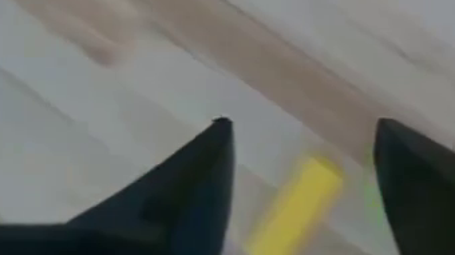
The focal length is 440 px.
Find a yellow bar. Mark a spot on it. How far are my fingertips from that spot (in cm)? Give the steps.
Where the fingertips would meet: pixel (306, 141), depth ~ 10.9 cm
Yellow bar: pixel (293, 214), depth ~ 25.4 cm
Forward = object depth - fingertip depth = 25.4 - 10.9 = 14.5 cm
Right of the fingertips ~ 0.7 cm
Down from the fingertips ~ 6.7 cm
Straight-line distance = sqrt(forward**2 + right**2 + down**2) = sqrt(14.5**2 + 0.7**2 + 6.7**2) = 16.0 cm
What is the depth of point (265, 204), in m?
0.269
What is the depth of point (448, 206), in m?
0.070
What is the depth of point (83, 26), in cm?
27.8
